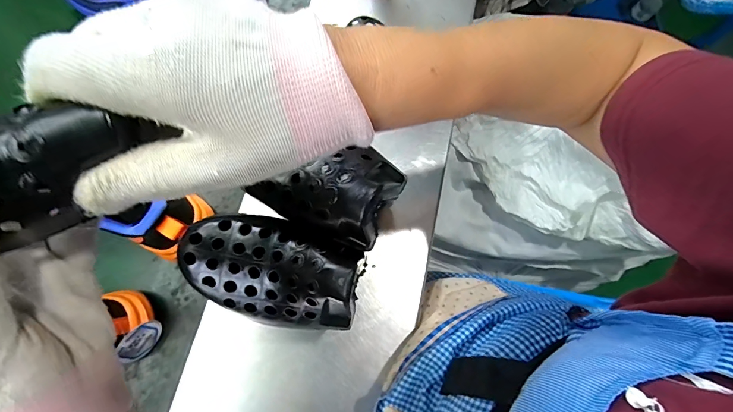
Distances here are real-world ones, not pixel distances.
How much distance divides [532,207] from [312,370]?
0.600m

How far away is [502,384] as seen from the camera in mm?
275

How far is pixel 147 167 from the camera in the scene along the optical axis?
5.44 inches

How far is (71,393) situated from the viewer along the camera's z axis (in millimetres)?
143

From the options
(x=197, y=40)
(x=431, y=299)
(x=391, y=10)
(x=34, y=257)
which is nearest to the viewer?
(x=197, y=40)

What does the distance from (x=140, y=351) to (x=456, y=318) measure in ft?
1.102

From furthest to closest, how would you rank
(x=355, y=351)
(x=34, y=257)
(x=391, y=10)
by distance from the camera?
(x=391, y=10)
(x=355, y=351)
(x=34, y=257)

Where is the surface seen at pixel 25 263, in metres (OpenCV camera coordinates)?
(-0.161, 0.027, 0.173)

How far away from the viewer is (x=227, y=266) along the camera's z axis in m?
0.279

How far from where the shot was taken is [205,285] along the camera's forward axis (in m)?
0.282

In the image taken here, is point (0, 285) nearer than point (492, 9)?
Yes

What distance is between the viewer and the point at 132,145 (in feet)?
0.457

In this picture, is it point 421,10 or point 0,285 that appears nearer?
point 0,285

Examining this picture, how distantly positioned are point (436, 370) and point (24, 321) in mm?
308

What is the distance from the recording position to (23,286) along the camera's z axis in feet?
0.552

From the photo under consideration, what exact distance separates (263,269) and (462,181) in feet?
2.118

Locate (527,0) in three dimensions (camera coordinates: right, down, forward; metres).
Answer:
(0.438, -0.558, 0.975)

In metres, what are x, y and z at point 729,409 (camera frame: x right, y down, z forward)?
(0.142, 0.079, 0.139)

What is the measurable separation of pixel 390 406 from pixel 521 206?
575 mm

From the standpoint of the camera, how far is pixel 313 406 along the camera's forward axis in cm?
39.2

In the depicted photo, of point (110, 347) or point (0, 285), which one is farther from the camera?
point (110, 347)

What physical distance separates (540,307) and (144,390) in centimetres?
43.7

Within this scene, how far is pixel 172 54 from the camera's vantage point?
0.388 ft
